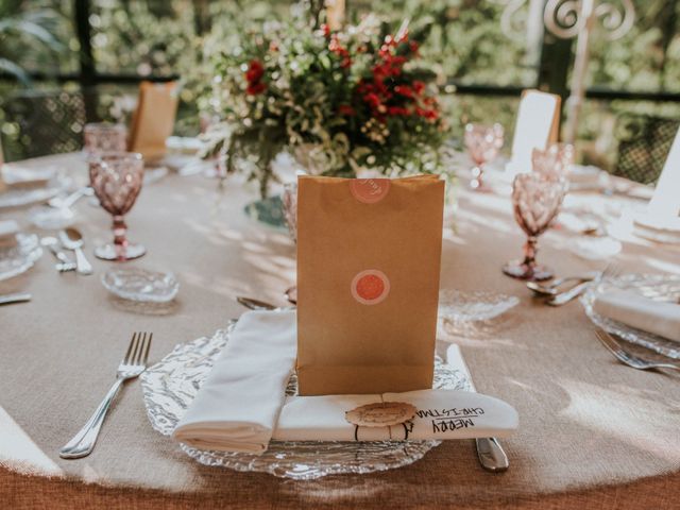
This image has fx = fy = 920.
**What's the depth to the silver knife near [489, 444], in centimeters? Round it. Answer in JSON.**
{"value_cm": 86}

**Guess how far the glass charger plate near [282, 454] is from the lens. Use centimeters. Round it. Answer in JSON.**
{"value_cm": 85}

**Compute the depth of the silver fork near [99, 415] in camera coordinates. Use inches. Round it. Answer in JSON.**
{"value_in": 35}

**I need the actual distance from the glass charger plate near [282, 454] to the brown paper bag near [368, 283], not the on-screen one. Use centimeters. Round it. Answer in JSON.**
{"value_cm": 19}

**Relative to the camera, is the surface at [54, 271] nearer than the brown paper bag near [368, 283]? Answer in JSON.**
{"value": false}

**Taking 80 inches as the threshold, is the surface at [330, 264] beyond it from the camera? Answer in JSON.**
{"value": false}

